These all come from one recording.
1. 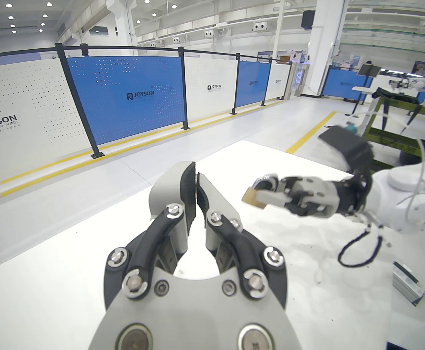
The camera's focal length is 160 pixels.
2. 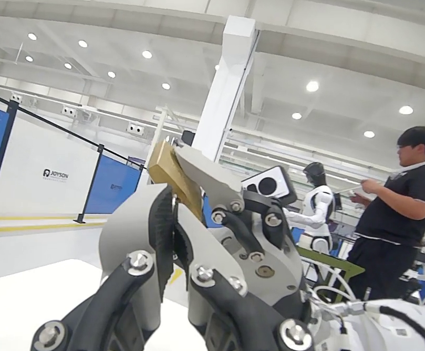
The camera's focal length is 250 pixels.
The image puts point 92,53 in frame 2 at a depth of 6.332 m.
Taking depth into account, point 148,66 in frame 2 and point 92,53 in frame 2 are 1.459 m apart.
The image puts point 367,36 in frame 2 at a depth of 3.986 m.
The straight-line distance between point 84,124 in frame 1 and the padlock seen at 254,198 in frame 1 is 2.107 m.
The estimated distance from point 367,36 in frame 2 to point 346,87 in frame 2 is 1.447 m.
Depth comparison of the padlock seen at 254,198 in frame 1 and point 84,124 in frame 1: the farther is point 84,124 in frame 1.
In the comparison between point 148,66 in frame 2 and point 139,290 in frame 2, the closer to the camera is point 139,290 in frame 2.
